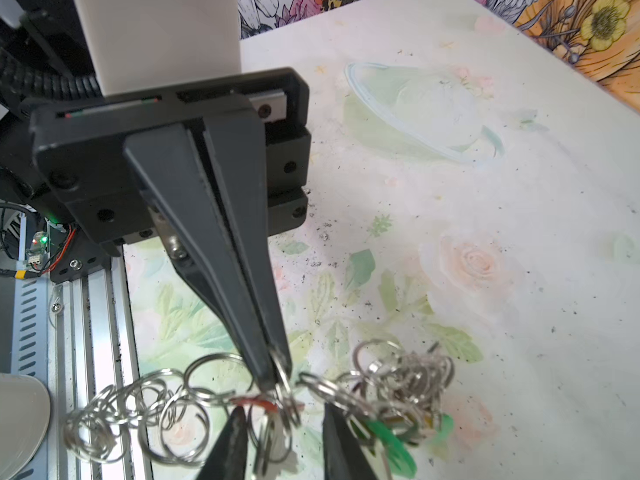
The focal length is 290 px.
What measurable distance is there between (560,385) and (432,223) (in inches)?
7.27

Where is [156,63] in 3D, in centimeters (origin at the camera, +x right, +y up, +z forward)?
(-6.0, 6.0, 10.3)

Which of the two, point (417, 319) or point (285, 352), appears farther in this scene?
point (417, 319)

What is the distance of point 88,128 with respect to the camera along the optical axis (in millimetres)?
86

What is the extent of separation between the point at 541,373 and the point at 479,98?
0.365 meters

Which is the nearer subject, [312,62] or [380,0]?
[312,62]

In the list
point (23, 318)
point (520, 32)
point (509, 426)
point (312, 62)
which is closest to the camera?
point (509, 426)

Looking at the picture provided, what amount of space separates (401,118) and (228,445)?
467mm

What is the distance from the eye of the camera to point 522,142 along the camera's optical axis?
43.7cm

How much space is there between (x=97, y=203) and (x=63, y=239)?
322 millimetres

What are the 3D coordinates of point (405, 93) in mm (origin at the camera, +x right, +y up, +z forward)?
(128, 212, 486)

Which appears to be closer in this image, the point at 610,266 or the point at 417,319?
the point at 417,319

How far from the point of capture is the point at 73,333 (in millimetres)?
293

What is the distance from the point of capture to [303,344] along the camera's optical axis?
0.976 ft

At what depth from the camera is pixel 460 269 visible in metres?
0.344

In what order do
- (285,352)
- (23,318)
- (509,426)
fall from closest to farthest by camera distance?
(285,352), (509,426), (23,318)

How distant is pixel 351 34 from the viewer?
563mm

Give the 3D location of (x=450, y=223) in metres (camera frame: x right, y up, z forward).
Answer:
(0.152, 0.017, 0.373)

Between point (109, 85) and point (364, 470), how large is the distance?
137mm

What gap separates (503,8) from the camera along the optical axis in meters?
0.616

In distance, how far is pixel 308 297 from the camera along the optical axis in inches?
12.68

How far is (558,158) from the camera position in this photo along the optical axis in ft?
1.392
